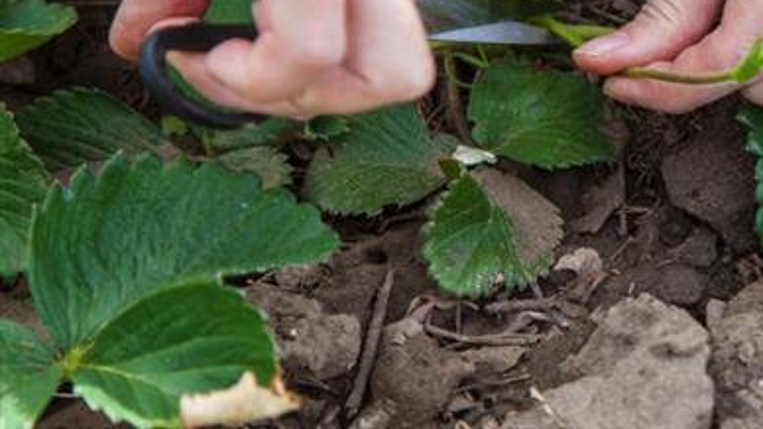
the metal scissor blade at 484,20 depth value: 0.795 m.
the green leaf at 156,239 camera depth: 0.736 m.
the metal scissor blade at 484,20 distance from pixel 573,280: 0.094 m.
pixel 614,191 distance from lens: 0.831 m.
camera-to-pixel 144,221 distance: 0.738 m.
